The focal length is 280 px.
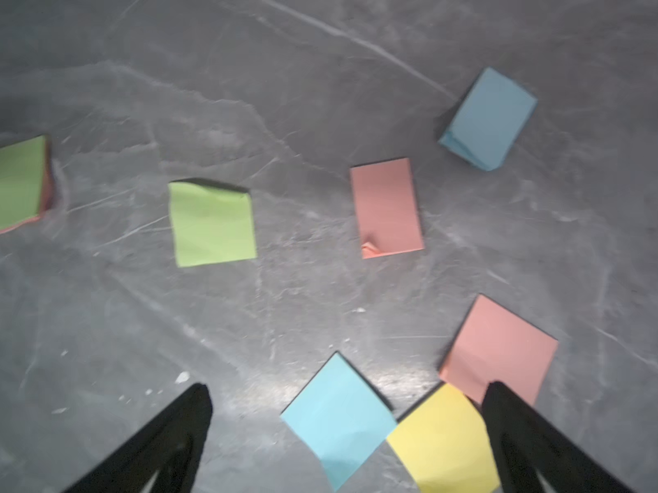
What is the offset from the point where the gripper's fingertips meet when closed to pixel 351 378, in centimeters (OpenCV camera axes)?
(1.7, 6.2, 15.3)

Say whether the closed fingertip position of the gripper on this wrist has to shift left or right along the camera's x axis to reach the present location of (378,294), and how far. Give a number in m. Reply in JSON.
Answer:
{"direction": "right", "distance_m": 0.040}

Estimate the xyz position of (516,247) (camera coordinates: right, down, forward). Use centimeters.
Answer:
(16.2, 0.1, 23.2)

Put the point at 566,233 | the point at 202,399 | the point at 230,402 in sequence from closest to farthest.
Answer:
the point at 202,399, the point at 566,233, the point at 230,402

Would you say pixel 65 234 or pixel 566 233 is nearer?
pixel 566 233

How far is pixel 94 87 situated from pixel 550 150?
421 millimetres

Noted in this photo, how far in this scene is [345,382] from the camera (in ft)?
0.821

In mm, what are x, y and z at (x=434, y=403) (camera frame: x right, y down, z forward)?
(93, 127, 239)

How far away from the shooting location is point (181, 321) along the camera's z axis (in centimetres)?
26.7

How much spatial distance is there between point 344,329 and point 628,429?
25.0 cm

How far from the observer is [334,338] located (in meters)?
0.251

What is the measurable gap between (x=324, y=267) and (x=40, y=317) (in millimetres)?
283

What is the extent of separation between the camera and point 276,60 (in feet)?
0.825

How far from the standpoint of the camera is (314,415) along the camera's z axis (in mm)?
254

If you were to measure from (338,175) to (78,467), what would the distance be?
0.360m

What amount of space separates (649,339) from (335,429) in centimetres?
27.6

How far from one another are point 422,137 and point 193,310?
256mm

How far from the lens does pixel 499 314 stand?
233mm

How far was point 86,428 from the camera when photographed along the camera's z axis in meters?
0.280

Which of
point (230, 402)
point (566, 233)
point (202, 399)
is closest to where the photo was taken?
point (202, 399)

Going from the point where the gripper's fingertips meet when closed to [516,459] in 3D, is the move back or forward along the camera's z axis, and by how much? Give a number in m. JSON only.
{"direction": "back", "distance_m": 0.018}

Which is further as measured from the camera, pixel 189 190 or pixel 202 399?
pixel 189 190

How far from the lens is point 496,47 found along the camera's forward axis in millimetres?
229

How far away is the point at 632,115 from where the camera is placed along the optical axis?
21.8 cm

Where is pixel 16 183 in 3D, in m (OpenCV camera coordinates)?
(-0.302, -0.057, 0.281)

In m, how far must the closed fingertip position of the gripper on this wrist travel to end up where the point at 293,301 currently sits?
0.162
